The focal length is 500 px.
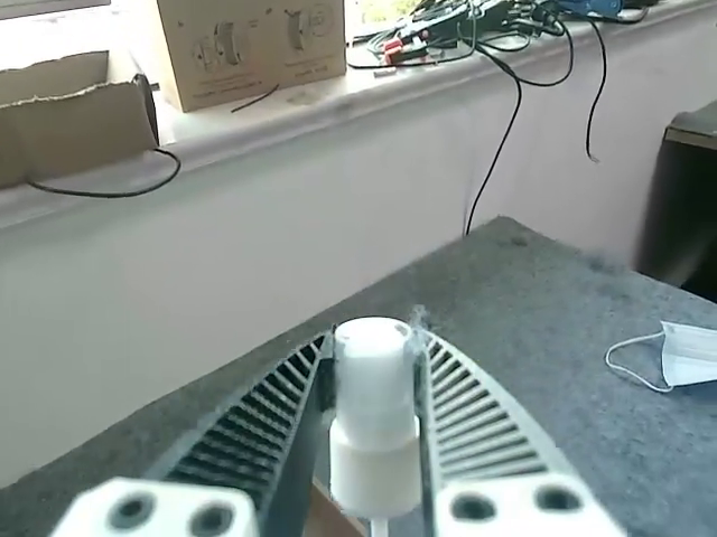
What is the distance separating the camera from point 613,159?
0.947 metres

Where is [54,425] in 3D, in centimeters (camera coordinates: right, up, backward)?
(-27.8, -14.5, -46.4)

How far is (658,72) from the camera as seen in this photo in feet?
2.998

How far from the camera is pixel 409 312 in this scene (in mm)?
626

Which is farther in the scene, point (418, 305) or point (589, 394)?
point (418, 305)

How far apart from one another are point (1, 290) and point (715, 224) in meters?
1.338

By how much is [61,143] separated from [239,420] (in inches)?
12.14

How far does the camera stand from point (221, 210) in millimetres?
486

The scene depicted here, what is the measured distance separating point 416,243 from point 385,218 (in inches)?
3.20

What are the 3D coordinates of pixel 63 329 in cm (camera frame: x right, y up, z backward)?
(-25.3, -5.4, -43.7)

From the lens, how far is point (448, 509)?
7.4 cm

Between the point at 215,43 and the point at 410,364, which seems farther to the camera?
the point at 215,43

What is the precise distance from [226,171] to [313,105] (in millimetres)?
101

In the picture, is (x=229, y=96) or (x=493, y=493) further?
(x=229, y=96)

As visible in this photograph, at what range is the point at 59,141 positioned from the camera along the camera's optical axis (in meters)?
0.328

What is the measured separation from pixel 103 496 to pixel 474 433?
0.062 m

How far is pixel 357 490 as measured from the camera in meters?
0.132

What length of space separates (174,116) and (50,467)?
1.122ft

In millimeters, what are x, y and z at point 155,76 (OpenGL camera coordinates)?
(-192, 180, -480)

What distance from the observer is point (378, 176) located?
1.967 feet

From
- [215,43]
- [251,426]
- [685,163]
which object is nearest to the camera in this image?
[251,426]

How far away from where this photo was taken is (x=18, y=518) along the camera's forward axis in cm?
42.7

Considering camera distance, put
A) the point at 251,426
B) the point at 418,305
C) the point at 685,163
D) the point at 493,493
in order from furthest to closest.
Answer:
the point at 685,163
the point at 418,305
the point at 251,426
the point at 493,493
